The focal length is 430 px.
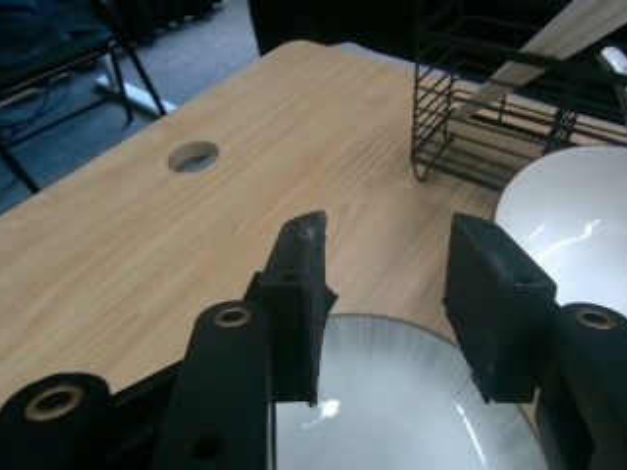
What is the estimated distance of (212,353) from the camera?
0.064 m

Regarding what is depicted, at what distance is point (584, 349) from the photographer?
5.9 centimetres

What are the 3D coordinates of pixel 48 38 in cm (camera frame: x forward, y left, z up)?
(109.8, 64.9, 48.5)

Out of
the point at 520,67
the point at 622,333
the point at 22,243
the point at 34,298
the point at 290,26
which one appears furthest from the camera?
the point at 290,26

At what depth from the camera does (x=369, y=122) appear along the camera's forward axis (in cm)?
42.8

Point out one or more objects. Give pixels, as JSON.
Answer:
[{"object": "wire rack", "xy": [561, 98]}]

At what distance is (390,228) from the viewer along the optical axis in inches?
12.99

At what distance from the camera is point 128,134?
1.593 meters

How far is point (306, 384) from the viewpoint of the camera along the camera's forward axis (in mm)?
80

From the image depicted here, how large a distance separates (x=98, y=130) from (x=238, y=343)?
70.65 inches

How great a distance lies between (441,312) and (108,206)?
11.63 inches

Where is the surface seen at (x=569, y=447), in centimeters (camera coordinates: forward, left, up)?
(6.3, -4.0, -3.3)

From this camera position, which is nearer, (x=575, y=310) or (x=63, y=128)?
(x=575, y=310)

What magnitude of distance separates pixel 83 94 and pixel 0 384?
1.850 metres

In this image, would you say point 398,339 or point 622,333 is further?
point 398,339

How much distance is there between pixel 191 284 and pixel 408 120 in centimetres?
26.0

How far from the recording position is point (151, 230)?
360 millimetres

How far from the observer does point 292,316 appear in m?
0.077
